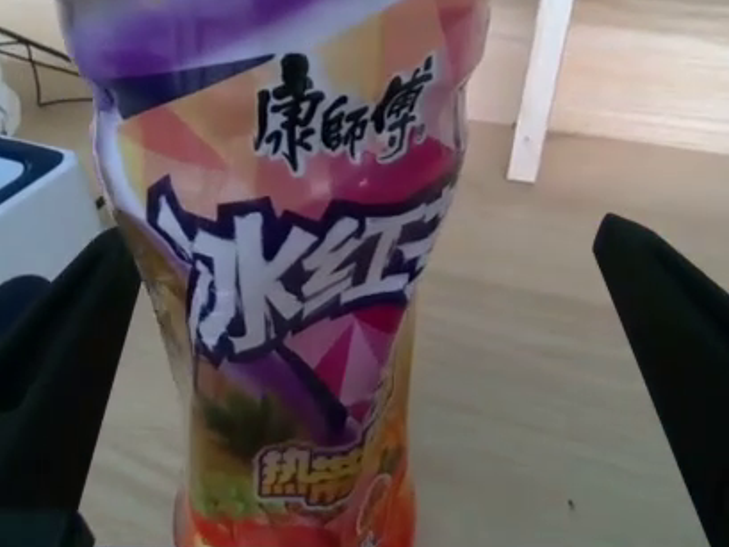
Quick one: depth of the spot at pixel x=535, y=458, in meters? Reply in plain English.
Seen from the camera, the spot at pixel x=535, y=458 lies at a depth of 0.202 m.
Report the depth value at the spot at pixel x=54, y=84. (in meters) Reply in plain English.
The spot at pixel x=54, y=84 has a depth from the camera of 0.510 m.
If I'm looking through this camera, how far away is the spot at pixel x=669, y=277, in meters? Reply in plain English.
The depth of the spot at pixel x=669, y=277 is 0.101 m.
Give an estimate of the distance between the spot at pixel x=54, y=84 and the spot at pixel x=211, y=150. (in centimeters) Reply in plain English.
The real-world distance between the spot at pixel x=54, y=84 and the spot at pixel x=211, y=150 is approximately 54.1 cm.
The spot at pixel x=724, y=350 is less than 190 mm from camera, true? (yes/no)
Yes
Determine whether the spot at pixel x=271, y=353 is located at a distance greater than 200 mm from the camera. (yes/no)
No
